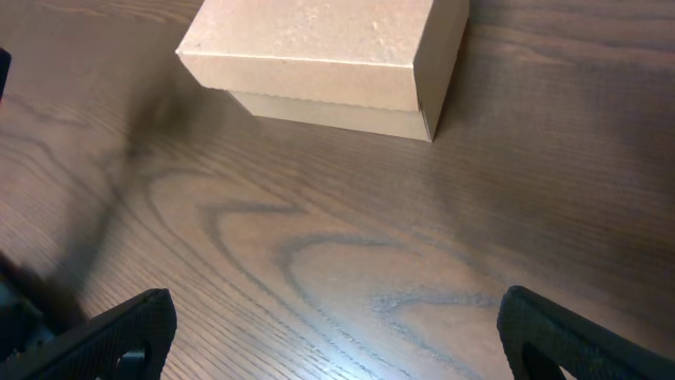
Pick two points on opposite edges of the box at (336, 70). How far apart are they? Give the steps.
Physical span ≈ 21.4 cm
Edges: (189, 70), (451, 70)
Span in pixels = 451 - 189 = 262 px
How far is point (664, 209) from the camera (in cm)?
21.2
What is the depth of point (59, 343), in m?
0.067
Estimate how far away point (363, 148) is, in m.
0.304
